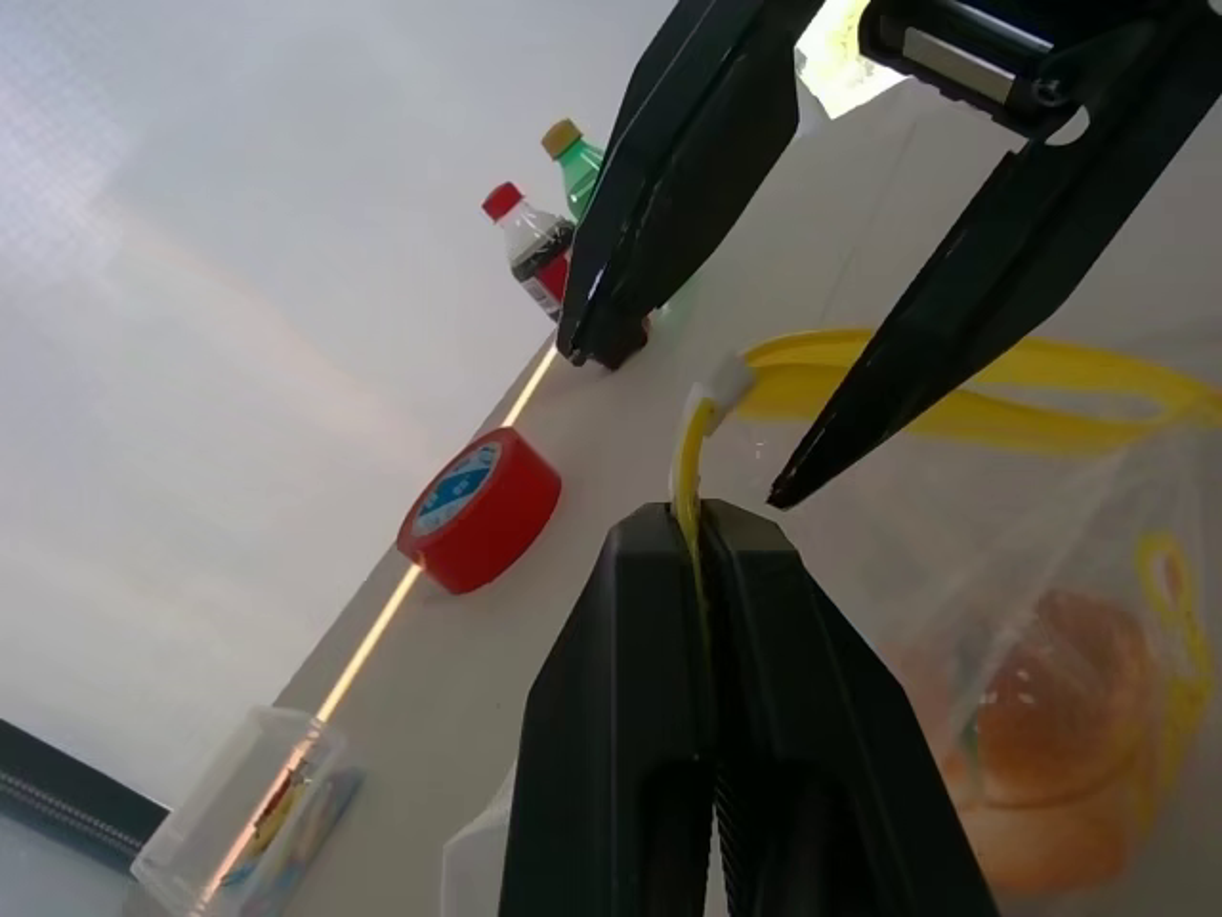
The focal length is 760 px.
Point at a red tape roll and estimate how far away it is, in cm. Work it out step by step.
Location: (489, 505)
Edge pixels: (425, 568), (538, 455)
Size in pixels = √((538 − 425)² + (568 − 455)²) = 160 px
Real size ≈ 10.9 cm
Distance = focal length × real size / size in pixels = 760 × 10.9 / 160 = 51.8 cm
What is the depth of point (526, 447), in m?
0.538
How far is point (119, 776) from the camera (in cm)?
73.1
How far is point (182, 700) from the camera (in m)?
0.761
